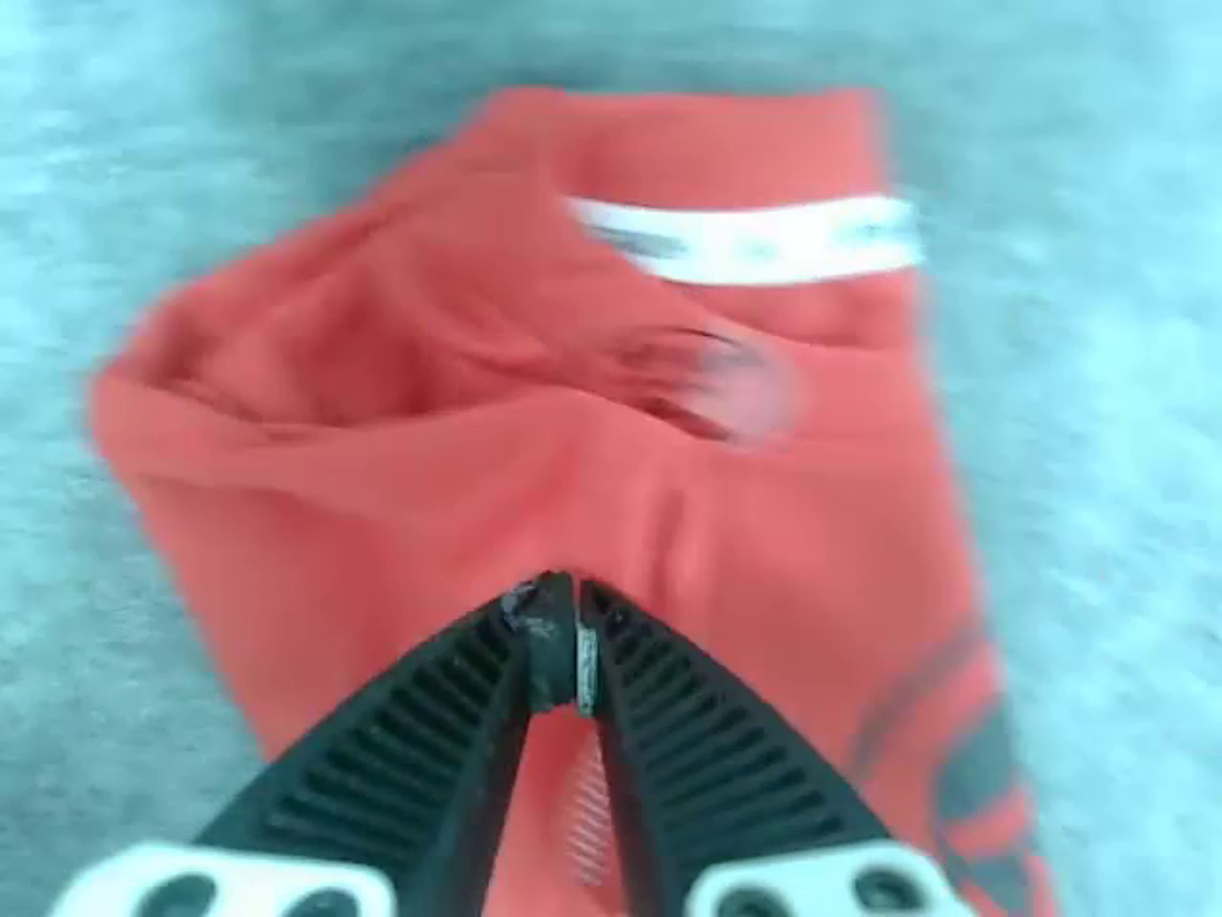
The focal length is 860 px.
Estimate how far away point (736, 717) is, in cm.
10.0
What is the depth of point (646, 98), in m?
0.12
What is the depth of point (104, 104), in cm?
12.7
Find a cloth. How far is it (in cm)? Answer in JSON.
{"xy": [430, 402], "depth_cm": 13.2}
